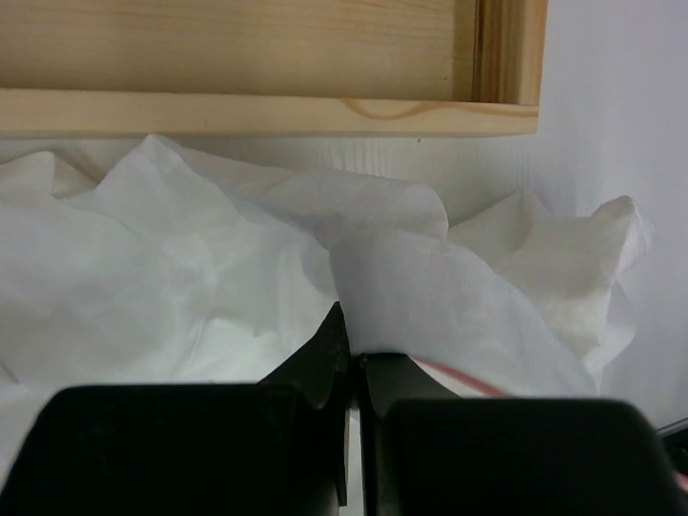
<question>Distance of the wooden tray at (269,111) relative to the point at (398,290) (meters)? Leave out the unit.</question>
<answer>0.123</answer>
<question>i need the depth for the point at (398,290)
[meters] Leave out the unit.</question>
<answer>0.123</answer>
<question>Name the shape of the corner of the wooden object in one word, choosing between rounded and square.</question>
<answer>Square</answer>
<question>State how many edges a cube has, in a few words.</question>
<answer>Twelve edges</answer>
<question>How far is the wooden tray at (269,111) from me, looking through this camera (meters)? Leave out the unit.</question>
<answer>0.200</answer>
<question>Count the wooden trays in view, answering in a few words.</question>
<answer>One wooden tray</answer>
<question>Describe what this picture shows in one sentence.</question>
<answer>A black two-fingered gripper is holding crumpled white fabric on a white surface, next to a light wooden tray.</answer>
